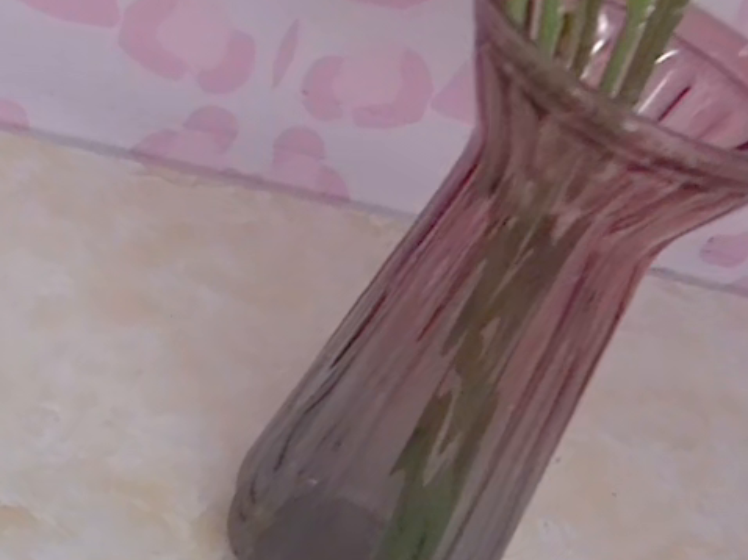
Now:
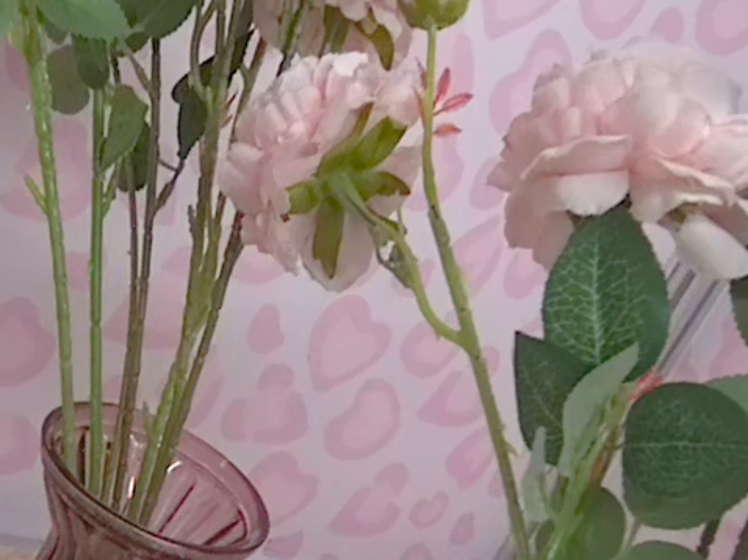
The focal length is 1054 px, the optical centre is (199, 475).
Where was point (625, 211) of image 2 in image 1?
out of view
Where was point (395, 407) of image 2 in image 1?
out of view
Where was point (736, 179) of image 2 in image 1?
out of view
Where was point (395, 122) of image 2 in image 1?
out of view
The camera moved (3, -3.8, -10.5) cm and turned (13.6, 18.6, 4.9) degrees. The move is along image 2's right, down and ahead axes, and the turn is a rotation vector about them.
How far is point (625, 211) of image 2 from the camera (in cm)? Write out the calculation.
Same point in image 1: out of view, so can't triangulate
Depth ≈ 29.4 cm
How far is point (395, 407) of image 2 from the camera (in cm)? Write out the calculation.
Same point in image 1: out of view, so can't triangulate
Depth ≈ 86.3 cm
